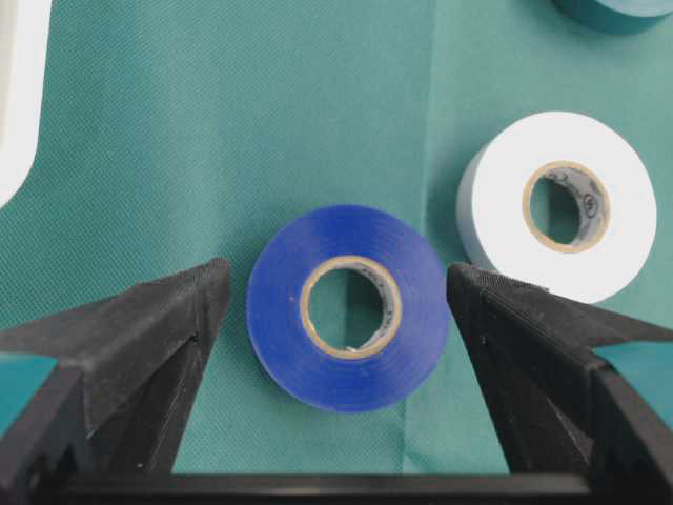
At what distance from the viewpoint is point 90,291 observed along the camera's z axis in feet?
0.77

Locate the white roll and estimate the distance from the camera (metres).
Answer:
(559, 205), 0.271 metres

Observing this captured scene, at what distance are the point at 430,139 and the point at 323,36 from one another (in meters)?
0.06

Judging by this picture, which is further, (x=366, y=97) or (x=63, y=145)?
(x=366, y=97)

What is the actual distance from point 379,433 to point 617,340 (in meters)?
0.15

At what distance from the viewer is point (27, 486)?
0.09 meters

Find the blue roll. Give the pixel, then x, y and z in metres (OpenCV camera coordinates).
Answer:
[348,307], at (0.009, 0.022, 0.248)

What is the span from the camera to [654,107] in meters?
0.28

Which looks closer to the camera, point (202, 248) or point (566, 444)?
point (566, 444)

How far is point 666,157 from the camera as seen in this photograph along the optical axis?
282 millimetres

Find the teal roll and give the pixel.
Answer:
[609, 12]

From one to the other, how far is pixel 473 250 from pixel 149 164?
0.12 m

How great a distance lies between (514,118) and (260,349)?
142 mm

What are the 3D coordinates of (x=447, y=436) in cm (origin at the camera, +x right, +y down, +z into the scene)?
(4.5, 6.9, 24.8)

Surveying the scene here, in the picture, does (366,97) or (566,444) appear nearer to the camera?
(566,444)

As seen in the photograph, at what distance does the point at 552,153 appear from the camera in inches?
9.93

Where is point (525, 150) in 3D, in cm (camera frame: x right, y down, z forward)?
(7.5, -3.7, 25.1)

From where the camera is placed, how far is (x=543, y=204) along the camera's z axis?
0.27 meters

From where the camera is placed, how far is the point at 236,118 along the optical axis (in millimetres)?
253

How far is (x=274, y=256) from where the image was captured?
0.23 metres
